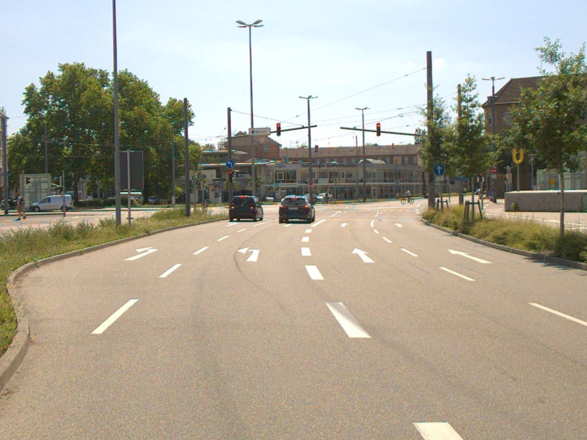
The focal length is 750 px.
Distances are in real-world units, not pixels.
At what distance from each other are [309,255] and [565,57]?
27.9 ft

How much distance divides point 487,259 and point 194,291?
965cm

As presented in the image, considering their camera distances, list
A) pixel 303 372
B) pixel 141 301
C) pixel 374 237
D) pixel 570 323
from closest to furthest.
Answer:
pixel 303 372 → pixel 570 323 → pixel 141 301 → pixel 374 237

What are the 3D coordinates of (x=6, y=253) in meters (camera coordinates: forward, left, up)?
(17.11, 6.67, -0.75)

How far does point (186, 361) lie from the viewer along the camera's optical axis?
7.13 metres

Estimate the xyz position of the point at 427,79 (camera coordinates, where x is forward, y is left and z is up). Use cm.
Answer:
(5163, -918, 918)

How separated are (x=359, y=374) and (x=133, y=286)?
283 inches

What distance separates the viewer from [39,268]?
1591 cm

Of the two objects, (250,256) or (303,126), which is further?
(303,126)

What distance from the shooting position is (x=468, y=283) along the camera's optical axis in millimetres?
13960

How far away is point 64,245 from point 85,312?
1129cm

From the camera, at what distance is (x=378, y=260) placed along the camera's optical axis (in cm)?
1866

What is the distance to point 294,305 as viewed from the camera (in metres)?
10.9

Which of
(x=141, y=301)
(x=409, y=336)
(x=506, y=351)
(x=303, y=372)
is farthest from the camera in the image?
(x=141, y=301)

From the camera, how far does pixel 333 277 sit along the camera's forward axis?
14853mm

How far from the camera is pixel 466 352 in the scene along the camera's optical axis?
7658 mm

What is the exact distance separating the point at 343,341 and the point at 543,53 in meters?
14.7

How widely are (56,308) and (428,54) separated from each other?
44673 millimetres

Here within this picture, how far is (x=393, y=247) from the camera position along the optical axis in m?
23.7

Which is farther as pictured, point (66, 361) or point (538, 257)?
point (538, 257)

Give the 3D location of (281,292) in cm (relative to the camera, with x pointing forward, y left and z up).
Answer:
(1263, 20, -115)

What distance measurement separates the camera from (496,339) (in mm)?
8499
